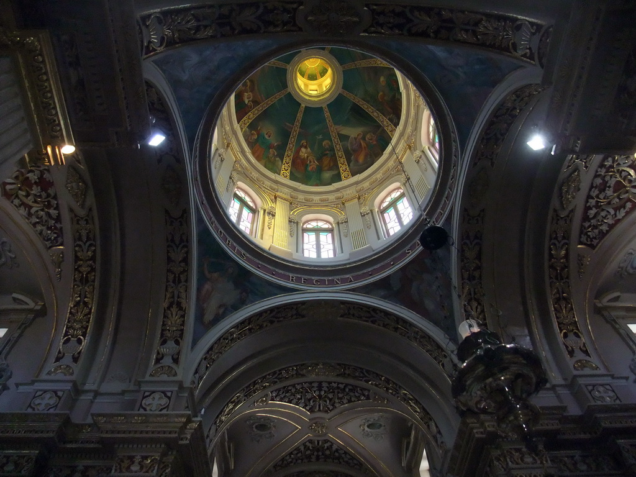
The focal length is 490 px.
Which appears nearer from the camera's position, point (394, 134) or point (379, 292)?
point (379, 292)

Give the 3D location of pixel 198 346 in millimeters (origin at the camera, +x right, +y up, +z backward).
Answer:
(-2303, -2087, -9477)

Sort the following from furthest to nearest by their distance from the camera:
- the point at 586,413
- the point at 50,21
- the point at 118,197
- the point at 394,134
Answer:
the point at 394,134, the point at 118,197, the point at 586,413, the point at 50,21

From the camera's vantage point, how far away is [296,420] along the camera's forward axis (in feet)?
41.4

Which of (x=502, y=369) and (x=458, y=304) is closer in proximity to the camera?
(x=502, y=369)

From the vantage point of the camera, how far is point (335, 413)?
12.3 m

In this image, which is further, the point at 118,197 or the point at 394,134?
the point at 394,134

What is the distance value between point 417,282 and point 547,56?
5930 millimetres

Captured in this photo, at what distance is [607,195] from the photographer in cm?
928

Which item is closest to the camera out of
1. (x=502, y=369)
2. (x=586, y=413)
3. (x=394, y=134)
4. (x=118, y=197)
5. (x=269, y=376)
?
(x=502, y=369)

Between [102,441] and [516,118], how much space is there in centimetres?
847

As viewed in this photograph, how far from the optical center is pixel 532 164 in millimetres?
9188

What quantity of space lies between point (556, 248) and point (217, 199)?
7.08m

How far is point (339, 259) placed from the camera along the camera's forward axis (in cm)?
1246

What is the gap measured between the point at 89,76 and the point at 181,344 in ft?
18.2

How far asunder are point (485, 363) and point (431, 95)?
225 inches

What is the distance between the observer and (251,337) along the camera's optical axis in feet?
34.5

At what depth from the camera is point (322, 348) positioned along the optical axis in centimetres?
1121

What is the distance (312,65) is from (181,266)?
32.7 feet

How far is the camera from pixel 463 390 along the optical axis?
5.86m

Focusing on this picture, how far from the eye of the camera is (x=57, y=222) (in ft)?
29.7

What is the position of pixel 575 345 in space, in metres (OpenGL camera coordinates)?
(4.71, -1.95, -9.01)

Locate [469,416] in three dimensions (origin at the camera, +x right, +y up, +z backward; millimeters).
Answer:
(2462, -2884, -7977)
